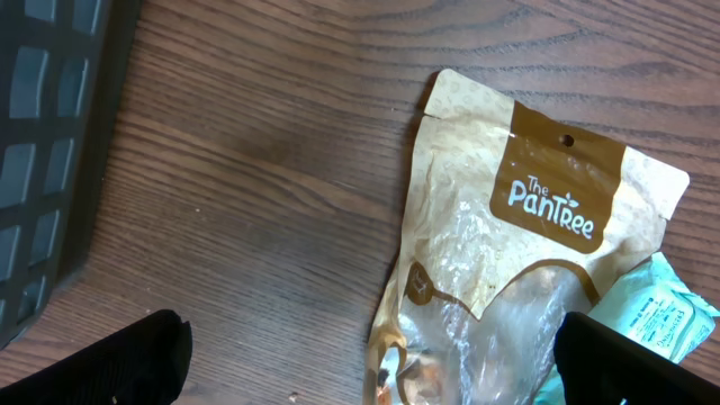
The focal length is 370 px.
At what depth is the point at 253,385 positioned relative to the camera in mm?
246

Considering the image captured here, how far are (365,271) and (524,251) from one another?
9.2cm

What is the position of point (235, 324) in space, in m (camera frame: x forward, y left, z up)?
(0.237, 0.082, -0.079)

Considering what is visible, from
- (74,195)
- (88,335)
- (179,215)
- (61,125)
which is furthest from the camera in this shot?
(88,335)

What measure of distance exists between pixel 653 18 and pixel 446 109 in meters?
0.12

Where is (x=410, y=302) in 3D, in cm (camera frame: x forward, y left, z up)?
(19.9, -2.7, -5.4)

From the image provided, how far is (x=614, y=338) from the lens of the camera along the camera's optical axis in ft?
0.25

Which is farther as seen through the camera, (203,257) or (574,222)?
(203,257)

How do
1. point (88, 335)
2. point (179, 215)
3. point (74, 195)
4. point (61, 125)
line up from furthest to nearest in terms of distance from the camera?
point (88, 335) > point (179, 215) > point (74, 195) > point (61, 125)

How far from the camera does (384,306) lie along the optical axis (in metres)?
0.23

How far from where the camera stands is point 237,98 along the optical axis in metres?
0.21

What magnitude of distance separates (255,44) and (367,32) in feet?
0.20

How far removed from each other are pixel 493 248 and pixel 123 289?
229 mm

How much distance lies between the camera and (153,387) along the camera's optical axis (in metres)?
0.08

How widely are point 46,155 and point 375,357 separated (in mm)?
192

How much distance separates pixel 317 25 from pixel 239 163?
89 millimetres

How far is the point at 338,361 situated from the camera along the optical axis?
239 millimetres

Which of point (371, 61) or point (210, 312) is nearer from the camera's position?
point (371, 61)

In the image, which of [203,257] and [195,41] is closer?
[195,41]

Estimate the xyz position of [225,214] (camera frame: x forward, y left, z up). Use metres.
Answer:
(0.221, 0.082, -0.006)

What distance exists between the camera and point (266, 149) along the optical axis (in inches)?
8.31

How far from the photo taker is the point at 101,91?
0.19 m

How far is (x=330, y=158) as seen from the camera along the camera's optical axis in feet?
0.69
